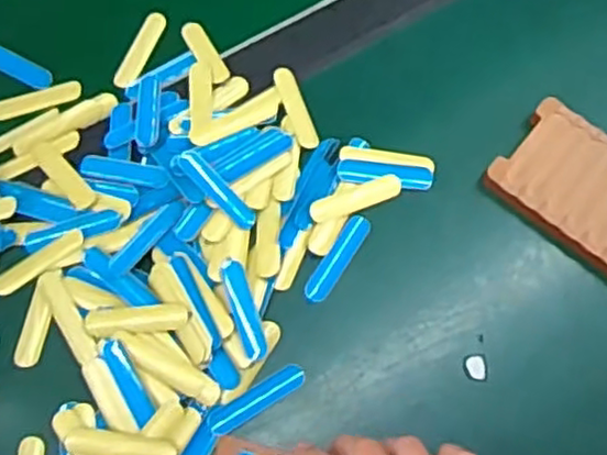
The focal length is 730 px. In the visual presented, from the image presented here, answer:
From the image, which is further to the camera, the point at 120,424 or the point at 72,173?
the point at 72,173

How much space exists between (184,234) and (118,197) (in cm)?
5.1

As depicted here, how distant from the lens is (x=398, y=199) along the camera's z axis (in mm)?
471

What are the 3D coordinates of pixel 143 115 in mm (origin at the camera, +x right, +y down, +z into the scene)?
(-106, -75, 488)

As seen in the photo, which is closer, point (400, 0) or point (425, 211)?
point (425, 211)

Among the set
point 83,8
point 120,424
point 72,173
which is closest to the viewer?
point 120,424

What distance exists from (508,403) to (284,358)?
13.7 centimetres

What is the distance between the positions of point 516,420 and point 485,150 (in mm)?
174

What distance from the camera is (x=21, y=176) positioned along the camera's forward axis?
1.580 feet

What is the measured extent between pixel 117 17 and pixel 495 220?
0.302m

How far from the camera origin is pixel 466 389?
43.7 centimetres

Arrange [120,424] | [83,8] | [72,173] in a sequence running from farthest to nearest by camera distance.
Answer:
[83,8] > [72,173] > [120,424]

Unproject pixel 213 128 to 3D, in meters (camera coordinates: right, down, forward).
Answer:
(-0.059, -0.066, 0.480)

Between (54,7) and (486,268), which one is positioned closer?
(486,268)

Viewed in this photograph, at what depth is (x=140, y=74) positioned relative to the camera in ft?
1.687

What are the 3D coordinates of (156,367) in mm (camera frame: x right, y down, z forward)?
(-86, 82, 436)

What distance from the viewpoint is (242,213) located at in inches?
18.34

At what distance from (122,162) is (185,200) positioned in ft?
0.178

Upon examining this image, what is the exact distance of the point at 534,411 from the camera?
0.428 meters

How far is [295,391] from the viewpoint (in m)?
0.439

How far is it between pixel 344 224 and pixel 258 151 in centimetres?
7.5

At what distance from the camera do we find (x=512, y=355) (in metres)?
0.439

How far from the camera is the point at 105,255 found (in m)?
0.459
